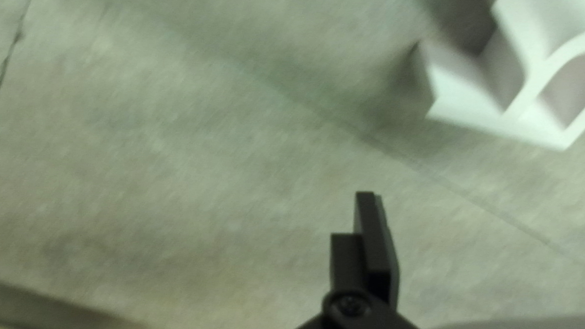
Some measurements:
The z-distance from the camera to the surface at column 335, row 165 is 27.7 centimetres.
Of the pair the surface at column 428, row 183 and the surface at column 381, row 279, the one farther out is the surface at column 428, row 183.
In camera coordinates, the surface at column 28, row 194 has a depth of 29.3 centimetres.
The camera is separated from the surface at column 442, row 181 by 28.6 centimetres.
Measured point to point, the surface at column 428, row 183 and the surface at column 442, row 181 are 0.8 centimetres apart.
